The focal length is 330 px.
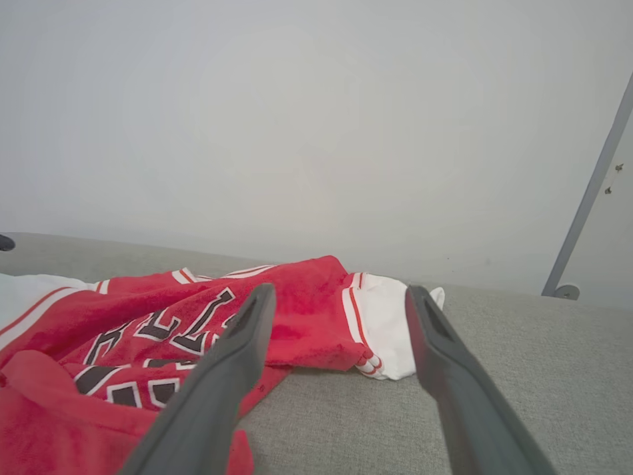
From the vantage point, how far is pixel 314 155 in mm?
517

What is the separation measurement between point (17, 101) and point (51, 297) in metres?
0.502

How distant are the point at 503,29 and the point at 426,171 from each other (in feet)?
0.629

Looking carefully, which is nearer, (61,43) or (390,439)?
(390,439)

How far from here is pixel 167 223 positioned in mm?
627

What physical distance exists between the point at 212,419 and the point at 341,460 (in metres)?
0.170

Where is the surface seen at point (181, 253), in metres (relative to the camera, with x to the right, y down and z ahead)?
(-0.180, 0.022, 0.456)

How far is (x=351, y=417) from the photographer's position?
22.0 cm

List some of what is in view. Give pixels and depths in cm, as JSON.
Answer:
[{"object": "pale wall", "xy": [310, 117], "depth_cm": 49.4}]

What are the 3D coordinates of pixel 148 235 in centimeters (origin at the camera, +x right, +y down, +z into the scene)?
(-31.6, -0.4, 64.5)

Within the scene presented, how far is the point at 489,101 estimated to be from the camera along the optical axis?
0.438 metres

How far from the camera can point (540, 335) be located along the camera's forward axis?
30.3cm

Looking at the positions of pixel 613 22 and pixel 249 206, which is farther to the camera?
pixel 249 206

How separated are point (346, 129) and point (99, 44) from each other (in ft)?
1.258

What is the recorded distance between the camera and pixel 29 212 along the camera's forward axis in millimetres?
677

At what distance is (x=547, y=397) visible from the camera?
23.6 cm

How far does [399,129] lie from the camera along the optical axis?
47.6 cm

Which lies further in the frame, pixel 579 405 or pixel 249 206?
pixel 249 206
